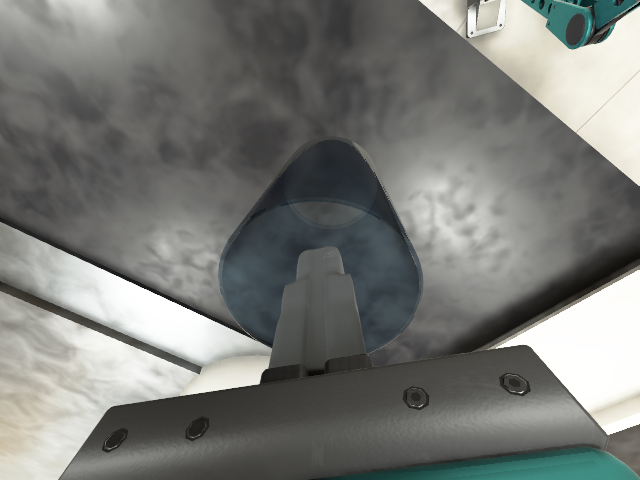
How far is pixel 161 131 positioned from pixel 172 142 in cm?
1.3

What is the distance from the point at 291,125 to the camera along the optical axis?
273 mm

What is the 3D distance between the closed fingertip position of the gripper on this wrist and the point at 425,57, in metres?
0.206

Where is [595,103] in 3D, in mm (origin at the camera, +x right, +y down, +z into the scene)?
(993, -492, 1060)

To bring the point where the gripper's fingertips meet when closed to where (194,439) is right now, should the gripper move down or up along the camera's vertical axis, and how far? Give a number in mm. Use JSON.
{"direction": "down", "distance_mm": 22}

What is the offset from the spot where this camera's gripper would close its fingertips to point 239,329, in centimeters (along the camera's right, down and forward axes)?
(-11.3, 10.7, 25.3)

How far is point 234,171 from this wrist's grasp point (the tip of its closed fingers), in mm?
191

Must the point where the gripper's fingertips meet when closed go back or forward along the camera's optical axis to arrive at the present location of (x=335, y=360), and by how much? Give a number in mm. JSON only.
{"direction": "back", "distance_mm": 75}

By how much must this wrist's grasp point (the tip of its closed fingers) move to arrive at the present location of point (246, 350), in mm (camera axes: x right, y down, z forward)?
(-106, 140, 264)

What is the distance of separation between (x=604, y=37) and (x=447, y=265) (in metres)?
0.677

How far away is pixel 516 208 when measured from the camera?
29.8cm

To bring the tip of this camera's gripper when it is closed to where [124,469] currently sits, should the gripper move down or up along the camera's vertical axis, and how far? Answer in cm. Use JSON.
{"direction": "down", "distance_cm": 2.6}

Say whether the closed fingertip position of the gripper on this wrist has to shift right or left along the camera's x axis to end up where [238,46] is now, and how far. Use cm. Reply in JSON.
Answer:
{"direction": "left", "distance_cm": 7.0}

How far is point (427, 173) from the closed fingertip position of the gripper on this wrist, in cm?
18.8

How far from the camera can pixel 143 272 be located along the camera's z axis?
14.59 inches

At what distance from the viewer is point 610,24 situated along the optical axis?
56.4 cm

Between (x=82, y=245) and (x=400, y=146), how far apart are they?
1.259 feet

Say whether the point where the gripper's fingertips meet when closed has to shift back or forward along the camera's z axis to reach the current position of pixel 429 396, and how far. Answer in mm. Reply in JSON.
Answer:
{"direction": "back", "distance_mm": 98}

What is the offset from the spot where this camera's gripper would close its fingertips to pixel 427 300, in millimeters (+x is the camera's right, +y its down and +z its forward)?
(131, 58, 210)

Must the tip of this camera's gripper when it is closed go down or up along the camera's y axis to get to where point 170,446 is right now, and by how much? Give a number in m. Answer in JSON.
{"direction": "down", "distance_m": 0.023}
